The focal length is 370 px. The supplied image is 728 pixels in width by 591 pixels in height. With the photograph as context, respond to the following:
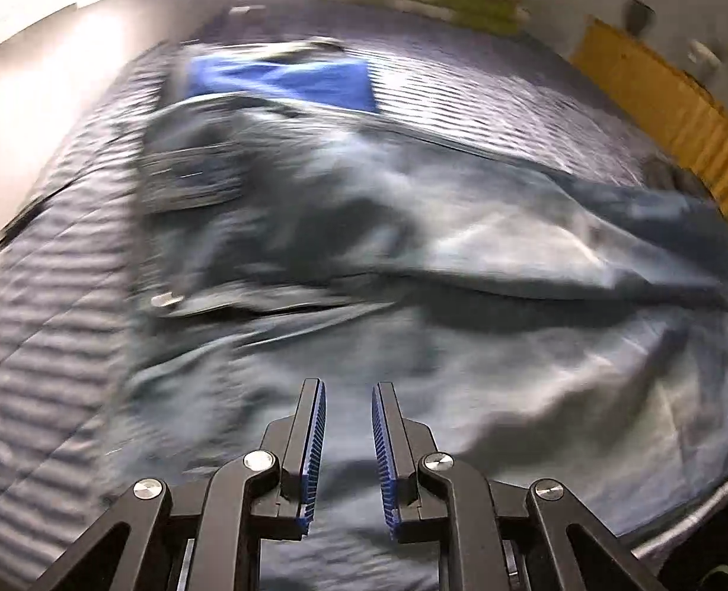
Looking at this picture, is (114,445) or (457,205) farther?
(457,205)

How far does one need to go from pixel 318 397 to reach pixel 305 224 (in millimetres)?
208

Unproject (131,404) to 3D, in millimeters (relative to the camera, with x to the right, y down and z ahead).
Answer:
(-172, 81, 223)

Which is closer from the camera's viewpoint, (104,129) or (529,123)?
(104,129)

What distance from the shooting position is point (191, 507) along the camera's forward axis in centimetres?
6.4

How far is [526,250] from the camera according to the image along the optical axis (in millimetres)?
358

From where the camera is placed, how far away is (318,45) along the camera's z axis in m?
0.399

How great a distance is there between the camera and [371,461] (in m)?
0.225

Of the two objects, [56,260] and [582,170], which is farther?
[582,170]

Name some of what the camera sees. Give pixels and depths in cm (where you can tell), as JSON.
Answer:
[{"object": "striped bed cover", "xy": [49, 340], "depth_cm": 23.5}, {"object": "yellow slatted panel", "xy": [714, 150]}]

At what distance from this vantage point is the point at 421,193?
35.1 cm

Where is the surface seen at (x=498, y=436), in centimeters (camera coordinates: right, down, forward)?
(10.3, 10.6, 24.9)

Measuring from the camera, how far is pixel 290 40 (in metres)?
0.666

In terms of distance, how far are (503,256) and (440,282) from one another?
88 millimetres

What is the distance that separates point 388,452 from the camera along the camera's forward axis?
86 millimetres

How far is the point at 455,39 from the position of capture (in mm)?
860

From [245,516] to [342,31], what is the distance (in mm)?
986

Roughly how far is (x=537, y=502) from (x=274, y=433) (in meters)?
0.067
